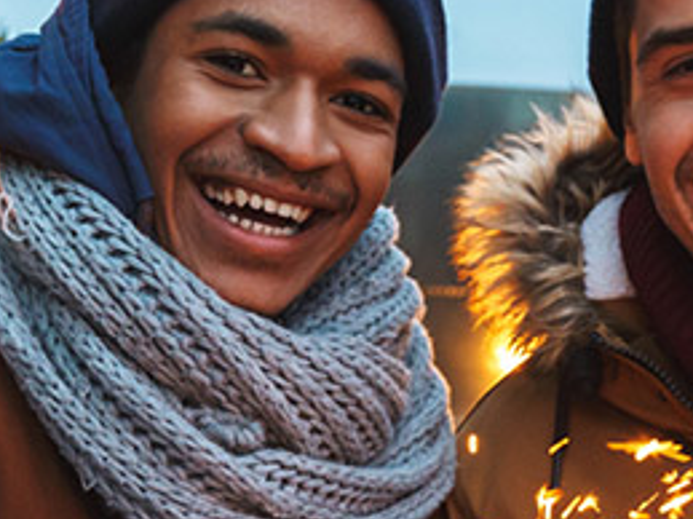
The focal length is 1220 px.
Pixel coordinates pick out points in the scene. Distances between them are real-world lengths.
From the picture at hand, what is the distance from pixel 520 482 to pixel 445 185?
2.94 meters

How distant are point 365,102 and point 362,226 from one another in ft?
0.75

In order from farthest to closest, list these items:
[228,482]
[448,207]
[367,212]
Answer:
1. [448,207]
2. [367,212]
3. [228,482]

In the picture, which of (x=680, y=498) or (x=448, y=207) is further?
(x=448, y=207)

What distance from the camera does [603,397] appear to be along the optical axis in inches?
95.6

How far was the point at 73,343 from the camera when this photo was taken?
6.27 feet

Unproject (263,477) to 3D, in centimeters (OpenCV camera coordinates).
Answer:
(-13, 34, 193)

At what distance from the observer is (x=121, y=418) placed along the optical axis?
1.90 meters

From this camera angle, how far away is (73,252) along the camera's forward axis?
6.26 feet

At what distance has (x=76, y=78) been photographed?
6.72 feet

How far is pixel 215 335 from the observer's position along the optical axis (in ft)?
6.31

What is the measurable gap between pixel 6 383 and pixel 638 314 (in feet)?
3.98

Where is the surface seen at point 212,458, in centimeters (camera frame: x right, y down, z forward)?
(-20, 30, 189)

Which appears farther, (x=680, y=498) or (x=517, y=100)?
(x=517, y=100)

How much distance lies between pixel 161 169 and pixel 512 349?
2.87 ft

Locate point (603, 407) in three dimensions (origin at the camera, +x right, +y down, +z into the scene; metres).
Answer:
(0.52, 0.30, 2.45)

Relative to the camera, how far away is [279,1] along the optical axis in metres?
2.09

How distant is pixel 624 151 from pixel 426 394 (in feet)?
2.58

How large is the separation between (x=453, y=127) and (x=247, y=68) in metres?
3.28

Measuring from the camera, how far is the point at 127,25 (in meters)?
2.18

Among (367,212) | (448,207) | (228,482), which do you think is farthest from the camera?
(448,207)

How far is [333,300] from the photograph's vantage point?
2.25 meters

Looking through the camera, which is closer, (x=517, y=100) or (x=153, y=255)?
(x=153, y=255)
